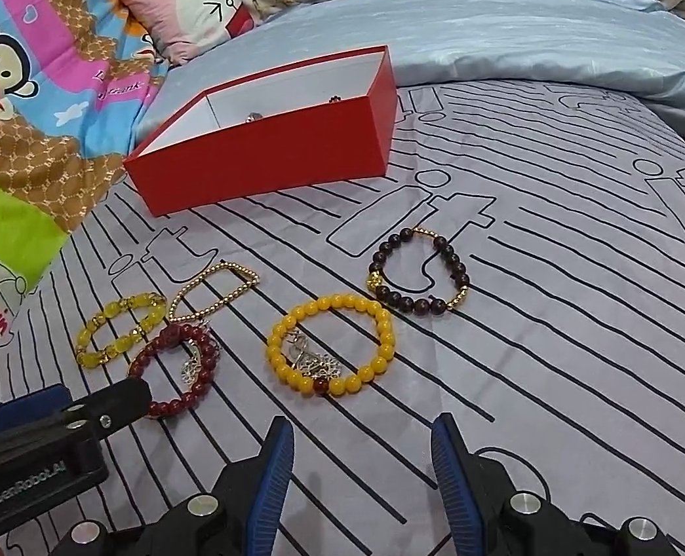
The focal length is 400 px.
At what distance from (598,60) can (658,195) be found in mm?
269

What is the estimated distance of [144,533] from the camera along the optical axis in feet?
0.22

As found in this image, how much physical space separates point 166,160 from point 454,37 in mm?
420

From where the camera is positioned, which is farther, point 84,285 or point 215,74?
point 215,74

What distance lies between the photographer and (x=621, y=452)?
12.4cm

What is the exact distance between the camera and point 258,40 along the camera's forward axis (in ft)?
2.61

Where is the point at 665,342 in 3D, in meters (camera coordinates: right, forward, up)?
(0.155, 0.149, -0.026)

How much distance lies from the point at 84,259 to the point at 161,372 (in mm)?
214

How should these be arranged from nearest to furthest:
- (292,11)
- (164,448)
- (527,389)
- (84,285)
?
(527,389) → (164,448) → (84,285) → (292,11)

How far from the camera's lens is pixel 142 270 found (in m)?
0.30

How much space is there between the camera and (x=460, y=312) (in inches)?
7.72

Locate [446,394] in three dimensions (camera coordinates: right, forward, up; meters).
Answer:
(0.045, 0.167, -0.050)

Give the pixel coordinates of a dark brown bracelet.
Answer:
(420, 274)

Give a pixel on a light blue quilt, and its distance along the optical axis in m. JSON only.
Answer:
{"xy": [556, 52], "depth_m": 0.394}

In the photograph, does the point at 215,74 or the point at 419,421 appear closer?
the point at 419,421

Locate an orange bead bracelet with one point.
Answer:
(330, 344)

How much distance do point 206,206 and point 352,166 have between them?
136 millimetres

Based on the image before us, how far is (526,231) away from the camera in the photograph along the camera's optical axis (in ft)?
0.74

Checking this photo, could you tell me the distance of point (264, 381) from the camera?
0.20 metres

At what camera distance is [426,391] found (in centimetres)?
17.0
